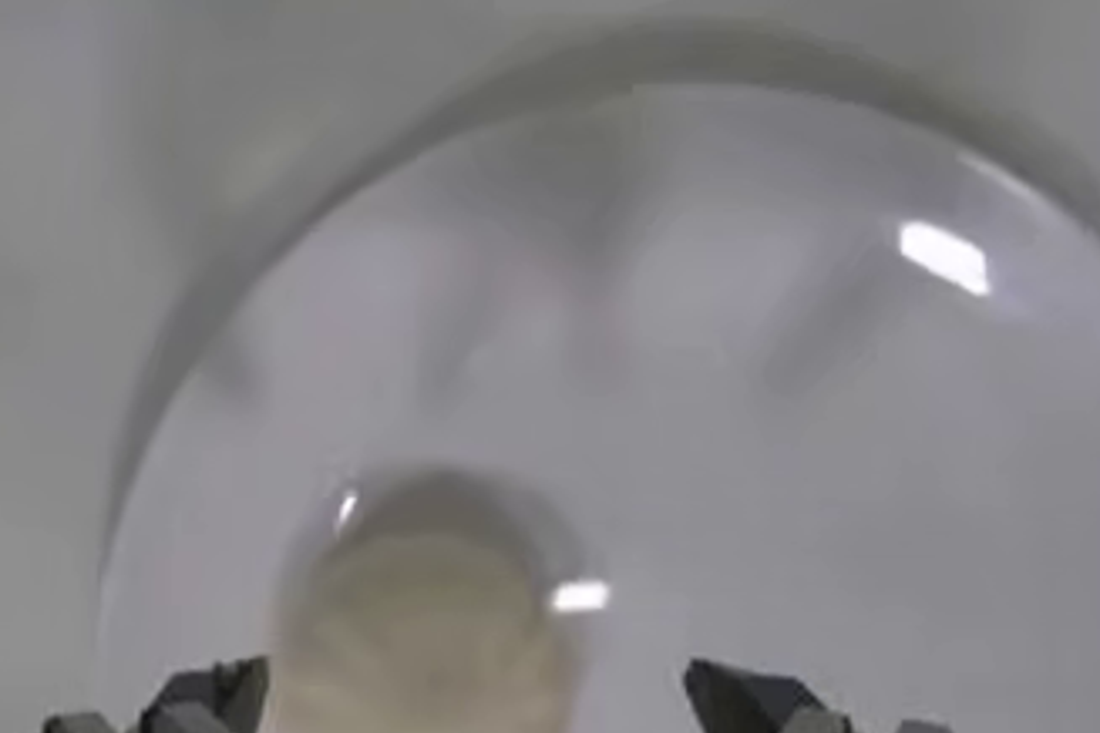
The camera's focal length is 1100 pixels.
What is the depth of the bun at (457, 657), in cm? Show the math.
True span ≈ 8.5 cm
Endpoints: (274, 657), (576, 657)
Span in pixels = 576 - 274 = 302 px
Depth = focal length * true span / span in pixels = 1100 * 8.5 / 302 = 31.0 cm
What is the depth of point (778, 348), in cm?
30.5
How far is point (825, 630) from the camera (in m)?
0.313
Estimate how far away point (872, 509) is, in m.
0.310
